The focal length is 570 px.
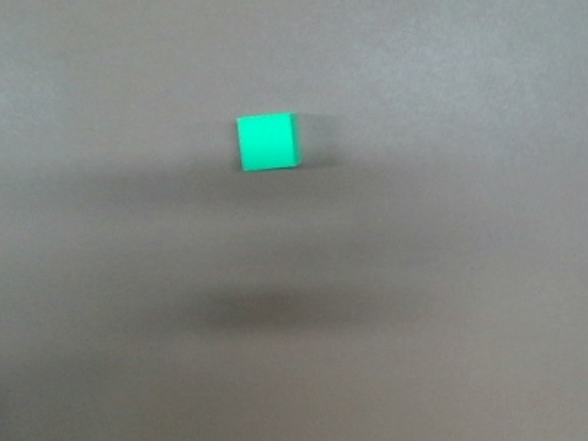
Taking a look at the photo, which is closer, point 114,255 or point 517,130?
point 517,130

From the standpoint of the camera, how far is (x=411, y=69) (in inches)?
15.21

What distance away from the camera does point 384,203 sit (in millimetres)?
405

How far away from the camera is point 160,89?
413 mm

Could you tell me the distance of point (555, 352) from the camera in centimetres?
40.7

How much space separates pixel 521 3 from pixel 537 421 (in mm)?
310

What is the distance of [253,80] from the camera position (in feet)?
1.32

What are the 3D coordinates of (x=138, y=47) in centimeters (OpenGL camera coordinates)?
(-10.6, 12.0, -40.9)

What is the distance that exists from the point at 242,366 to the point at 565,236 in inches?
10.40

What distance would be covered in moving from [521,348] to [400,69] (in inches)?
8.89

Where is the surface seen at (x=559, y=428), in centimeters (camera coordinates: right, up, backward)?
(21.0, -16.5, -41.8)

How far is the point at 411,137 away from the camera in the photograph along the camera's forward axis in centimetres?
39.5

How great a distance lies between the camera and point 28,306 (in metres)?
0.46

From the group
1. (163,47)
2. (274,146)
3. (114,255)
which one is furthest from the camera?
(114,255)

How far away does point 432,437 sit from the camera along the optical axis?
1.422ft

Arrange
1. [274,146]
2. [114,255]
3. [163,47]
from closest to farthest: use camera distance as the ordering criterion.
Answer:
[274,146] → [163,47] → [114,255]

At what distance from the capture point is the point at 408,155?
0.40 m

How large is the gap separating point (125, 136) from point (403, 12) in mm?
214

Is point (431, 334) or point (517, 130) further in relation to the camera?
point (431, 334)

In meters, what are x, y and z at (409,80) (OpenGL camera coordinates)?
(0.080, 0.096, -0.388)

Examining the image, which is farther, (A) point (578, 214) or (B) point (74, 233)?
(B) point (74, 233)

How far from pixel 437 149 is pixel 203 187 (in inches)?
6.75

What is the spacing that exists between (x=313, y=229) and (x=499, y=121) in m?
0.15
